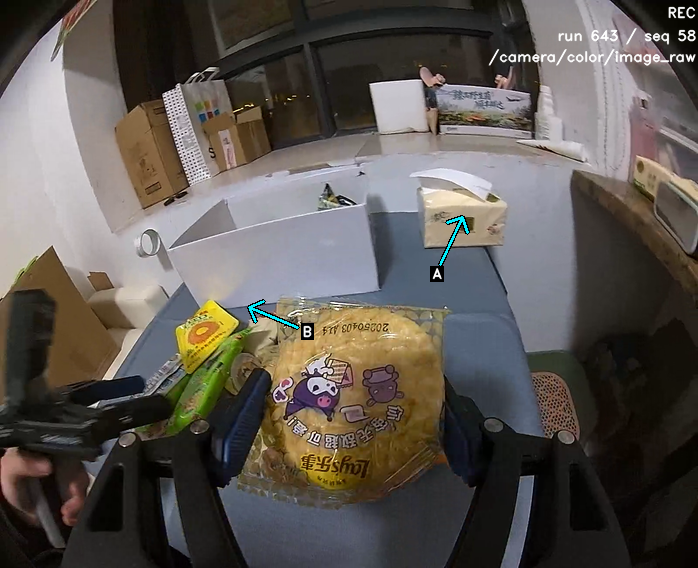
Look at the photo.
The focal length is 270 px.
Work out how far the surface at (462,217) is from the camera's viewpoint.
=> 35.6 centimeters
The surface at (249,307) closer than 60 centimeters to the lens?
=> Yes
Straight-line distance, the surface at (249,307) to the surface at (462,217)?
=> 34.0 centimeters
